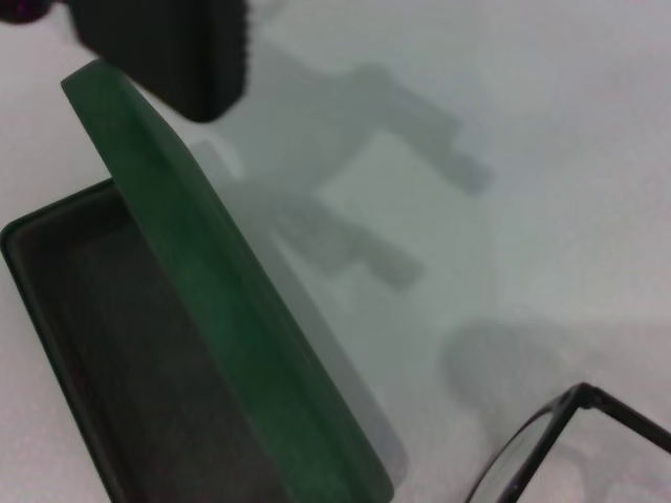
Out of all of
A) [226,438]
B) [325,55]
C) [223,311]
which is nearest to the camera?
[223,311]

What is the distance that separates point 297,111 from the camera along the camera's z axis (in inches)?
11.51

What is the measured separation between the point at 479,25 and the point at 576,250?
125mm

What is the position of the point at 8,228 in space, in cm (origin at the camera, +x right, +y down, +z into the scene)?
(-13.4, -1.0, 25.8)

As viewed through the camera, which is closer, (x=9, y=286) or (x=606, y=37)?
(x=9, y=286)

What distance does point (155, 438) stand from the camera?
0.237m

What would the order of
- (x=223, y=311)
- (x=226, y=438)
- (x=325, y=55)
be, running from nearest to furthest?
(x=223, y=311) → (x=226, y=438) → (x=325, y=55)

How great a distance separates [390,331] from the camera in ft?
0.840

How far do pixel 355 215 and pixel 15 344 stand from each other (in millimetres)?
144

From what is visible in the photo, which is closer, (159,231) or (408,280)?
(159,231)

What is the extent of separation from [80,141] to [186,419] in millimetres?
132

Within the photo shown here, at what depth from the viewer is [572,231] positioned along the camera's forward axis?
0.911ft

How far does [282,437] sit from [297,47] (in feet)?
0.671

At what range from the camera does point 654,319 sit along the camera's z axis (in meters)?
0.263

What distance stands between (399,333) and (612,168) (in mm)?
127

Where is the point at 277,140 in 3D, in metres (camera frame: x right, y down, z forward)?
(-0.029, -0.051, 0.286)

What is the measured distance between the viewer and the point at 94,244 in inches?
10.42

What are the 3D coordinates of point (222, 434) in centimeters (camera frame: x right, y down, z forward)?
(-4.5, 6.8, 23.9)

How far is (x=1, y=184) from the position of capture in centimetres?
27.1

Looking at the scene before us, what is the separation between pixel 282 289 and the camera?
26.0cm

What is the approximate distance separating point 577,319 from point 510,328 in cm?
2.9

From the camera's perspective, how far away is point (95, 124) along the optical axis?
0.631 feet

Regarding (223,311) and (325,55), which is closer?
(223,311)
